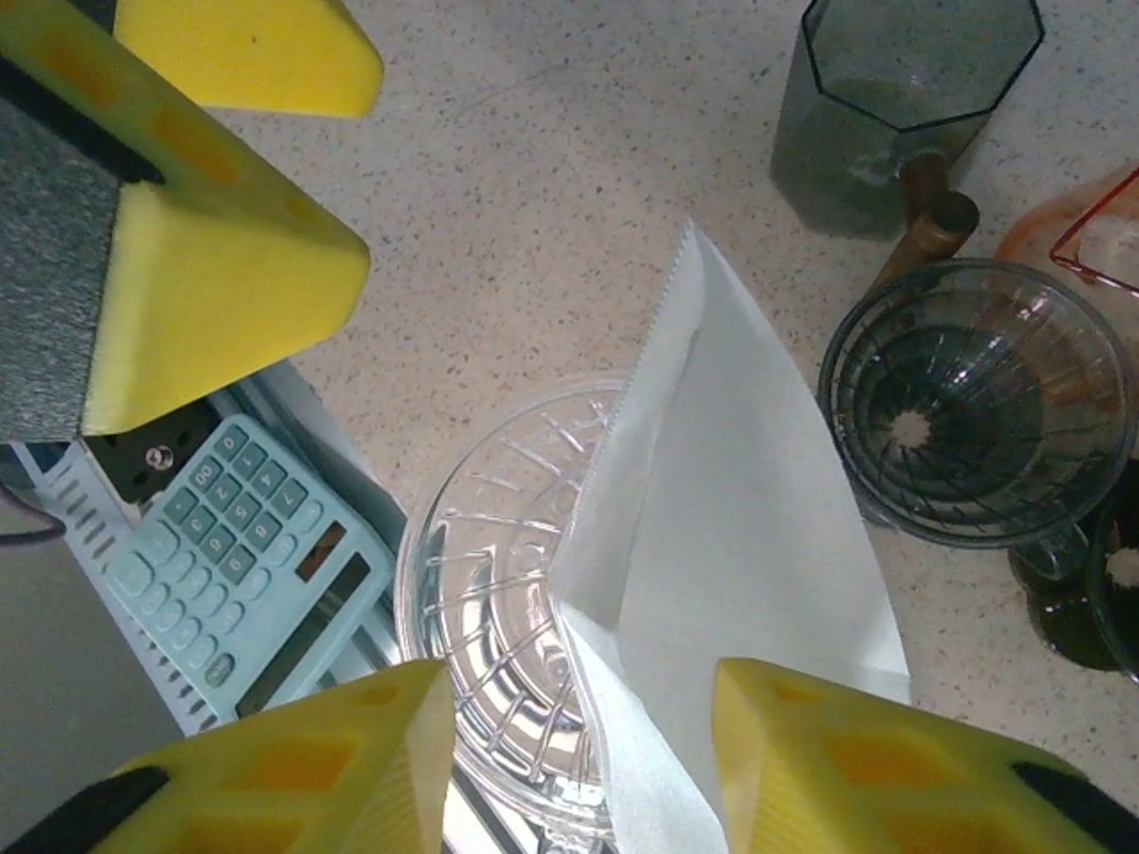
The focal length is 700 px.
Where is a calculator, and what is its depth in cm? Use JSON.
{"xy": [251, 573], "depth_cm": 35.5}
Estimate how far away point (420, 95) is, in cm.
40.1
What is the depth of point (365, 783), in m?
0.061
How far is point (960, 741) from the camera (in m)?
0.067
